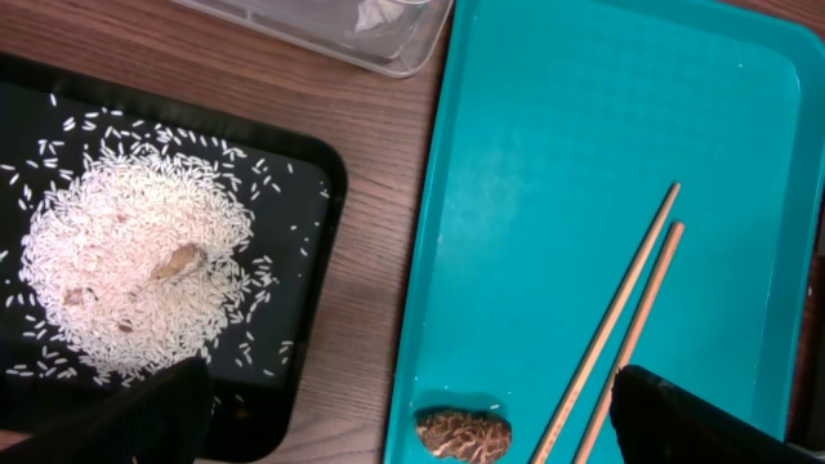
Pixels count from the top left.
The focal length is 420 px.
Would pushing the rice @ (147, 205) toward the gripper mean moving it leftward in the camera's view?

No

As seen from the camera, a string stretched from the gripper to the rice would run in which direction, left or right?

Left

